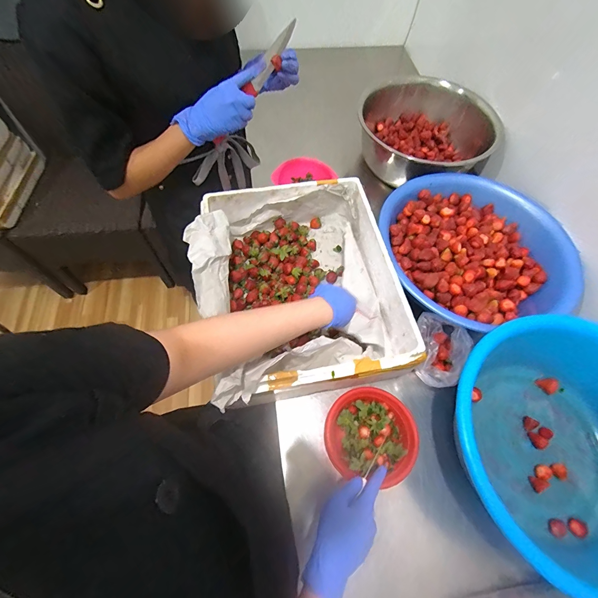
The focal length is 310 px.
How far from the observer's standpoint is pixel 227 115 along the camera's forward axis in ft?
1.717

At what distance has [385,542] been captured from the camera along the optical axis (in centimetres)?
52.2

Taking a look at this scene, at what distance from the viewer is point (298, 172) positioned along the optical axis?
81.2cm

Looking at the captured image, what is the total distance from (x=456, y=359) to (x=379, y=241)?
0.868ft

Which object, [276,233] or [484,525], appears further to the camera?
[276,233]

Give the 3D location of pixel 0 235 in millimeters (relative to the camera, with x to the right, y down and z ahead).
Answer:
(-1009, -215, 1057)

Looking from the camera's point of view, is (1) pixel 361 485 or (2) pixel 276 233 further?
(2) pixel 276 233

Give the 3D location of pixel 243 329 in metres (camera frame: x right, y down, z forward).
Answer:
(-0.073, 0.040, 0.412)

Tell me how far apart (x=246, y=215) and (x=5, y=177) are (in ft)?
2.910

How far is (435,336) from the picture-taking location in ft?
1.945

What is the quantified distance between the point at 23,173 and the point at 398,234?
1.227m

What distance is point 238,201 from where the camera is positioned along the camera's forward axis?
67.4 centimetres

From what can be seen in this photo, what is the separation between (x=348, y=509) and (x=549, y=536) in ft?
1.184

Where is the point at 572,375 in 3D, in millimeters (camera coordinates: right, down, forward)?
(506, 141, 578)

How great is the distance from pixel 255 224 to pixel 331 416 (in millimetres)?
446

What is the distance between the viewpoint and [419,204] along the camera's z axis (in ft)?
2.303

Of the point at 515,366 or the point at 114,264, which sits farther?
the point at 114,264

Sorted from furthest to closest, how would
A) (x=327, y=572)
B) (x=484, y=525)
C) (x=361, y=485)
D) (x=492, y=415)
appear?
(x=492, y=415) → (x=484, y=525) → (x=361, y=485) → (x=327, y=572)

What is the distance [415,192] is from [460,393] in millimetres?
451

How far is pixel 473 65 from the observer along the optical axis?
0.953 meters

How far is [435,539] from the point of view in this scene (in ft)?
1.679

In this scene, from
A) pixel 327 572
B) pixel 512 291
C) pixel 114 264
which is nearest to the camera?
pixel 327 572

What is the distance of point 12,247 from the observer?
3.670 ft
